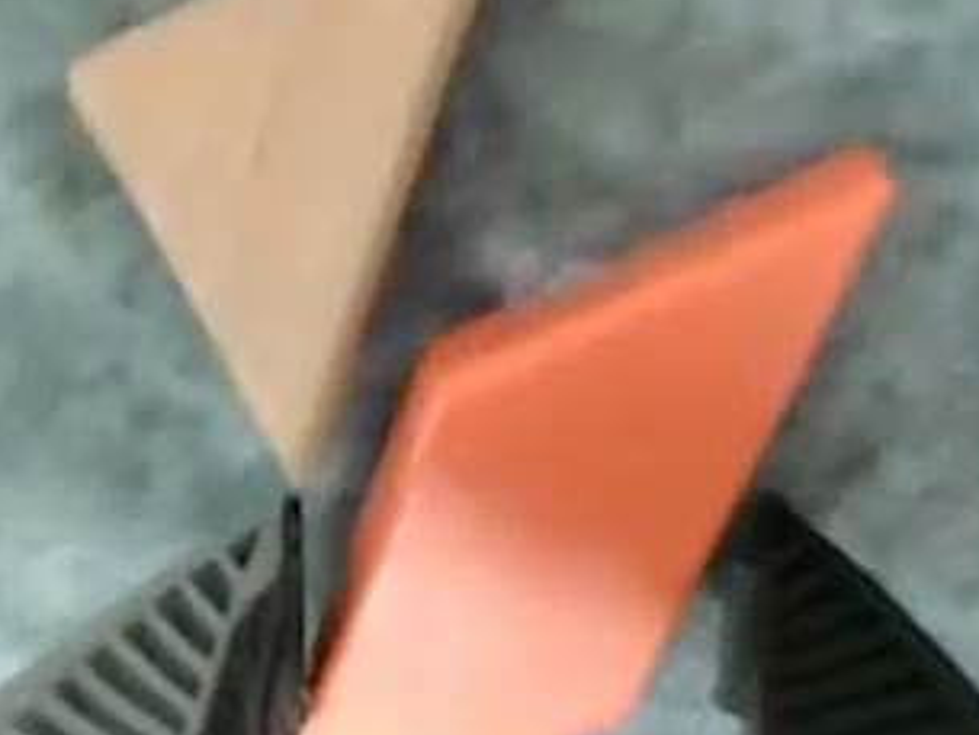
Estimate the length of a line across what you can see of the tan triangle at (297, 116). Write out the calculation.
Actual size ≈ 2.2 cm
Opposite edges: (97, 47), (422, 160)
Size in the image = sqrt((422 - 97)^2 + (160 - 47)^2) = 344 px
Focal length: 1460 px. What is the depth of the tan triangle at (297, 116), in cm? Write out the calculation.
Distance from the camera = focal length * actual size / size in the image = 1460 * 2.2 / 344 = 9.3 cm
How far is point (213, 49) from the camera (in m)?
0.10
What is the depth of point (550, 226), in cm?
10.3
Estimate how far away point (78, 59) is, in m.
0.10
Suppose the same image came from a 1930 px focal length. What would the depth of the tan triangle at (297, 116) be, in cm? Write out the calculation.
Distance from the camera = focal length * actual size / size in the image = 1930 * 2.2 / 344 = 12.3 cm
